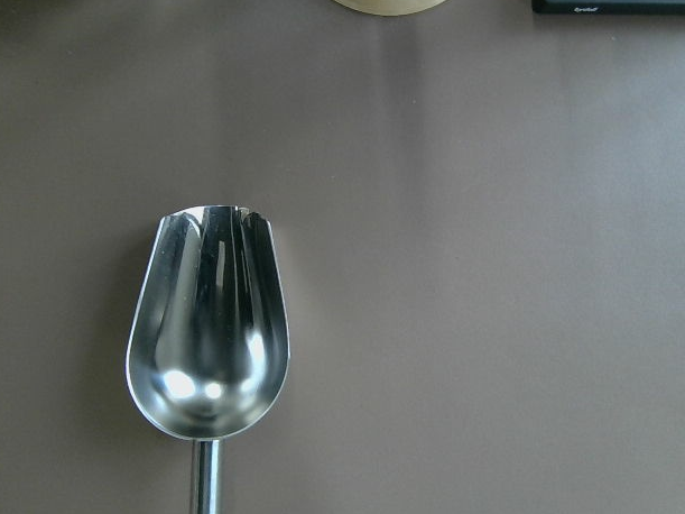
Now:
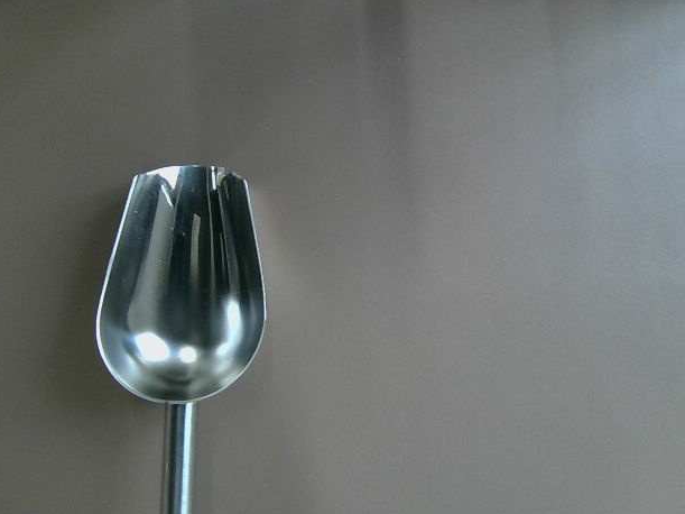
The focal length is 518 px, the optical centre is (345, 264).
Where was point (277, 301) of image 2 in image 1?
[298, 335]
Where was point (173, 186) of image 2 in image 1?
[198, 226]
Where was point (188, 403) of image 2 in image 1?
[215, 440]
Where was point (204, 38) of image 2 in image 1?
[228, 84]
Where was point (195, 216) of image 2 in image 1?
[220, 254]
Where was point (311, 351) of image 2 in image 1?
[330, 384]
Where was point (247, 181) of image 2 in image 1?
[269, 220]
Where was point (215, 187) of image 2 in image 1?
[239, 226]
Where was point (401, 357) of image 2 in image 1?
[418, 389]
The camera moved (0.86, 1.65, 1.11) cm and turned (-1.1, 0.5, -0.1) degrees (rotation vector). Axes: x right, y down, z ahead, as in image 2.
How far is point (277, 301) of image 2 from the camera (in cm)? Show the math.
Same point in image 1: (298, 335)
Lens distortion: small
Corrected for the turn = (298, 335) rotated by (1.1, -0.5, 0.1) degrees = (293, 325)
Disparity in y = 325 - 301 = 24 px
Pixels from centre = 325 - 264 = 61 px
Depth = (focal length * move down - pixels from centre * move ahead) / disparity = (518 * 1.65 - 61 * 1.11) / 24 = (854.7 - 67.71) / 24 = 786.99 / 24 = 32.8 cm
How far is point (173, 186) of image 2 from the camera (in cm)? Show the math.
Same point in image 1: (198, 226)
Lens distortion: small
Corrected for the turn = (198, 226) rotated by (1.1, -0.5, 0.1) degrees = (193, 216)
Disparity in y = 216 - 186 = 30 px
Pixels from centre = 216 - 264 = -48 px
Depth = (focal length * move down - pixels from centre * move ahead) / disparity = (518 * 1.65 - (-48) * 1.11) / 30 = (854.7 - (-53.28)) / 30 = 907.98 / 30 = 30.3 cm
